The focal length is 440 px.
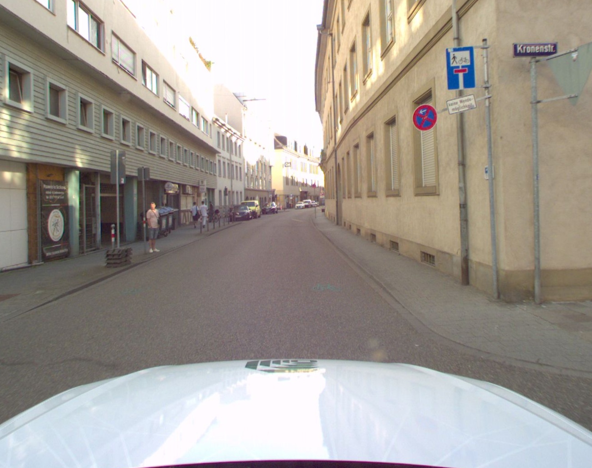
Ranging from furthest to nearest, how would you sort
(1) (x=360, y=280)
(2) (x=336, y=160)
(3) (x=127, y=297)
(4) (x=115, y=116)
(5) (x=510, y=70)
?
(2) (x=336, y=160) > (4) (x=115, y=116) > (1) (x=360, y=280) > (3) (x=127, y=297) > (5) (x=510, y=70)

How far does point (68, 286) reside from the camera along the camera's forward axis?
28.8ft

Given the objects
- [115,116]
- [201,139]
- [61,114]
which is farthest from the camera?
[201,139]

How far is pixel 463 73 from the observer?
21.4ft

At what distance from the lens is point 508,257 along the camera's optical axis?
6.75 metres

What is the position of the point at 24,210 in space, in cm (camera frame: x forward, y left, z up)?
(1243, 793, 67)

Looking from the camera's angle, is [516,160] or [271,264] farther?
[271,264]

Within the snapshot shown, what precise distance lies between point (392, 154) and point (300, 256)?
4.20 meters

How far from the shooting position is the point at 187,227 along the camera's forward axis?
28802 millimetres

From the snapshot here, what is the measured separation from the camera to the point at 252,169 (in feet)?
206

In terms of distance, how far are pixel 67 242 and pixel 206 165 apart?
75.7 ft

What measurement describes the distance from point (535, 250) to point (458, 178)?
189 cm

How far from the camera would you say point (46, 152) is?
1234cm

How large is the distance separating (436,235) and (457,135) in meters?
2.53

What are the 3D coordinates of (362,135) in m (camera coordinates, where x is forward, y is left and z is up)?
(17.02, -2.57, 3.79)

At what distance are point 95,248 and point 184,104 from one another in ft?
55.0

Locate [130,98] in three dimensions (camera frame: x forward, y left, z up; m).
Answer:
(18.57, 7.30, 5.90)

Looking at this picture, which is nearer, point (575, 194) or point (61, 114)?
point (575, 194)

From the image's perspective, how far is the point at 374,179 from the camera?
1560 centimetres

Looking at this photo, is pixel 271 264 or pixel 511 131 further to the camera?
pixel 271 264

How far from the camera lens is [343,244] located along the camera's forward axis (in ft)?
50.3

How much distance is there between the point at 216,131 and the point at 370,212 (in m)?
30.1

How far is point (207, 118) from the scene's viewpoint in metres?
38.9
